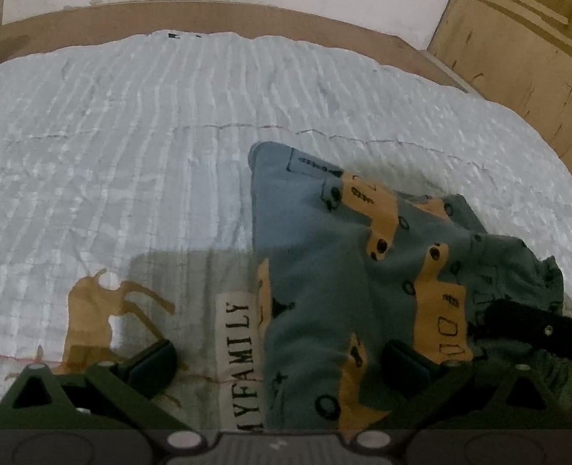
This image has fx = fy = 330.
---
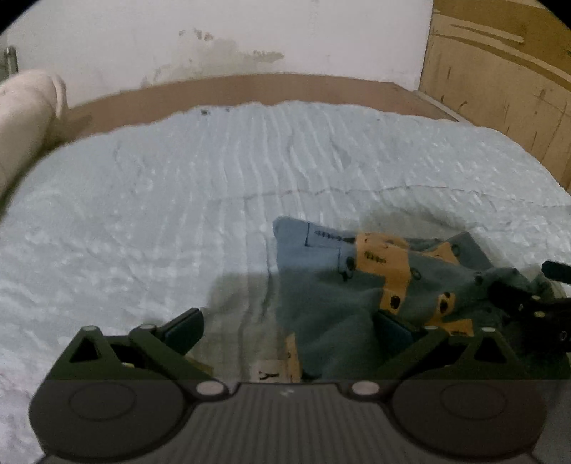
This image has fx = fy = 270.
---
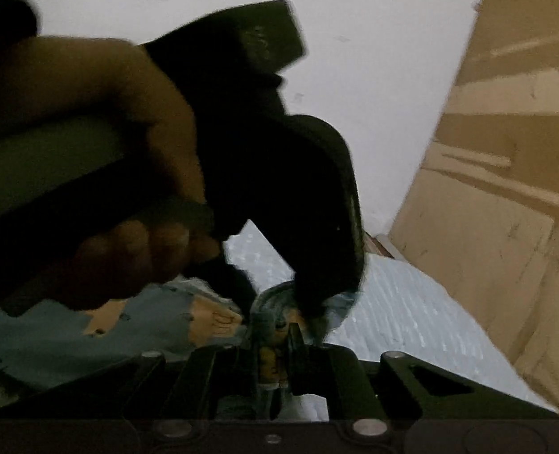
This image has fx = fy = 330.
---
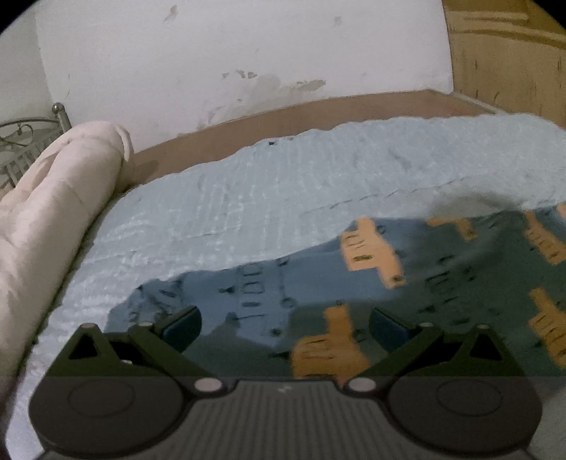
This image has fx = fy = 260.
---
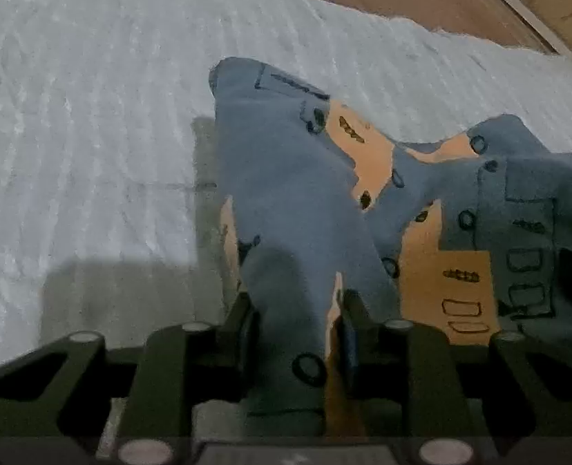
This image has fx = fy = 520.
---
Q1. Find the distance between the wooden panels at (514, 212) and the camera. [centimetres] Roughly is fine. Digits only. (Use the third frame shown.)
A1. 70

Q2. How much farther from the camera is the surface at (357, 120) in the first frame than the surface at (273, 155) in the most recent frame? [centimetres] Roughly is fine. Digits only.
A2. 14

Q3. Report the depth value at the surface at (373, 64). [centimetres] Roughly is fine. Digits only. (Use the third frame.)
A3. 128

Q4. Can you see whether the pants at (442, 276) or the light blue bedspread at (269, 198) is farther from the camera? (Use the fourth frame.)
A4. light blue bedspread

